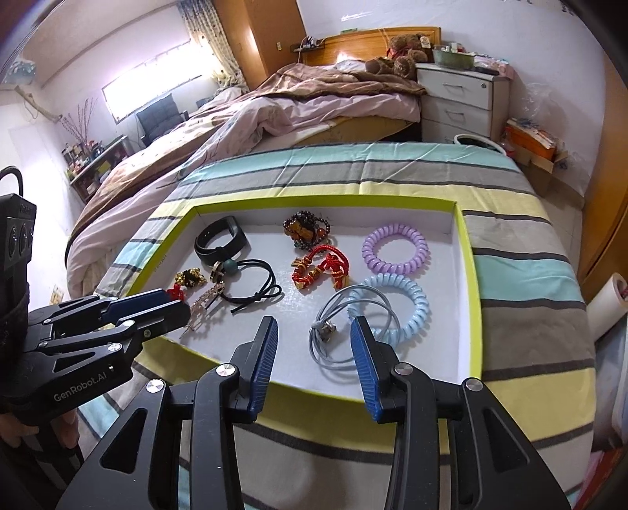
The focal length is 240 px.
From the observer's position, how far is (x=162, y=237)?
297mm

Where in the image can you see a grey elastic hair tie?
(334,334)

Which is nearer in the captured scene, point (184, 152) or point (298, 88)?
point (184, 152)

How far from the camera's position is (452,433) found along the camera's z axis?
0.058 metres

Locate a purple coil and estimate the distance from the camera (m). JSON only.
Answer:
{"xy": [395, 253], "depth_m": 0.184}

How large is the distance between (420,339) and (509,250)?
119 millimetres

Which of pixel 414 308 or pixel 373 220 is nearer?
pixel 414 308

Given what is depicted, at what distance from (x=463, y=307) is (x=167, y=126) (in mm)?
2814

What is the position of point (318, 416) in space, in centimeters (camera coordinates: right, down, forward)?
(0.3, 9.0, 12.2)

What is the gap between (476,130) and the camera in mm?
795

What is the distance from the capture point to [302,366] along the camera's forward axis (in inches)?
5.68

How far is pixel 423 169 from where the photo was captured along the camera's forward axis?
25.6cm

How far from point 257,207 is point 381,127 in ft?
3.187

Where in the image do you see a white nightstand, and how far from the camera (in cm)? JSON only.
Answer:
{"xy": [459, 102], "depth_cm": 75.8}

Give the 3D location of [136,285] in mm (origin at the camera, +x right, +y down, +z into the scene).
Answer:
(-176, 22, 195)

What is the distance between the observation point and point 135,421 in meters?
0.048

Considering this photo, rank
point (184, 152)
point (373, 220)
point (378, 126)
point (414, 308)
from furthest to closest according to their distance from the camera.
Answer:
point (378, 126), point (184, 152), point (373, 220), point (414, 308)

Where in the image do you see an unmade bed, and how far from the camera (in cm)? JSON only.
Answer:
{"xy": [274, 114], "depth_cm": 72.4}

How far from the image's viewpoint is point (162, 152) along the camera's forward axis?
1.022m

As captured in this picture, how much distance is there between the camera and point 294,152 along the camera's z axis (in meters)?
0.355

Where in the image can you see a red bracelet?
(322, 267)

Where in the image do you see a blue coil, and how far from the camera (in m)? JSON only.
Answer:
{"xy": [397, 306], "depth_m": 0.156}

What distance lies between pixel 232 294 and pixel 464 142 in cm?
111.0
